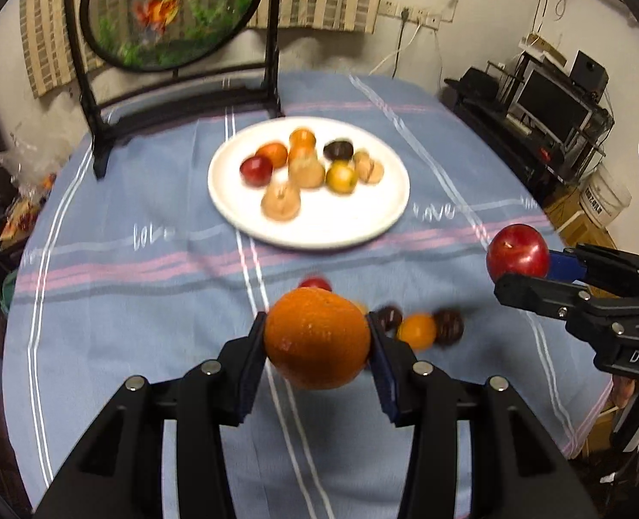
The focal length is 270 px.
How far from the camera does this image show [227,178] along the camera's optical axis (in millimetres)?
309

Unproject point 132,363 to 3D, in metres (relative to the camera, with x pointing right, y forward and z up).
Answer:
(-0.174, 0.188, -0.100)

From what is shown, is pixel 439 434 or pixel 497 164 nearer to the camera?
pixel 439 434

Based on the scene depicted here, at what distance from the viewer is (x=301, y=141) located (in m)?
0.348

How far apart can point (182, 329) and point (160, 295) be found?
0.151 ft

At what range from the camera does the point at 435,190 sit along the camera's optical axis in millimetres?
354

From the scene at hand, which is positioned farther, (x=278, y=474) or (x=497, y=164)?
(x=497, y=164)

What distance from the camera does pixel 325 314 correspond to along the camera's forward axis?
97mm

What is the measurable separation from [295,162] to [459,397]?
291 millimetres

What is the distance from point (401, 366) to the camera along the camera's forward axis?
80mm

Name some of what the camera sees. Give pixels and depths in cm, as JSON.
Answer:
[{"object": "white plate", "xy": [359, 210], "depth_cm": 31.6}, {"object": "round orange", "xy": [318, 337], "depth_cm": 9.1}, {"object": "table", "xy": [101, 287], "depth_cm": 21.8}, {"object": "blue striped tablecloth", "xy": [123, 313], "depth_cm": 21.0}]

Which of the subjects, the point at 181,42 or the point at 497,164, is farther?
the point at 497,164

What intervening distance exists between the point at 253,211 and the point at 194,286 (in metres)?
0.110

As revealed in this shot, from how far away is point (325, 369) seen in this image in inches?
3.56

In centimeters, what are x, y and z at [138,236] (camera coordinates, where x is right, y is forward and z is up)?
(-21.5, 25.9, 2.5)

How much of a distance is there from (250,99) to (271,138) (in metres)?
0.130

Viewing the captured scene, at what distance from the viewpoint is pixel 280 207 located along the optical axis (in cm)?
27.1

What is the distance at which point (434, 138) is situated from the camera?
429 millimetres
